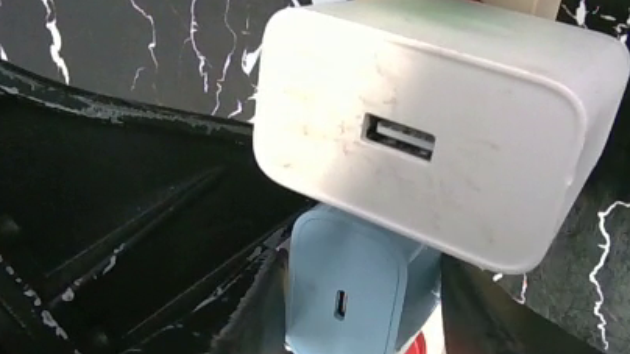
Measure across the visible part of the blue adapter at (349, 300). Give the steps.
Actual size ≈ 3.1 cm
Edges: (288, 275), (420, 329)
Size in the image = √((420 - 288)² + (329 - 275)²) = 143 px
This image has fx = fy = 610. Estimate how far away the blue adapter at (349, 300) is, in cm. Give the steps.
Distance = focal length · actual size / size in the image = 610 · 3.1 / 143 = 13.2 cm
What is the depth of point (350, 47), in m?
0.094
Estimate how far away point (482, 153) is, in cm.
9.0
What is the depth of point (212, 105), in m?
0.227
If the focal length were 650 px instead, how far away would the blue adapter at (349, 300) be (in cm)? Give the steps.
Distance = focal length · actual size / size in the image = 650 · 3.1 / 143 = 14.1 cm
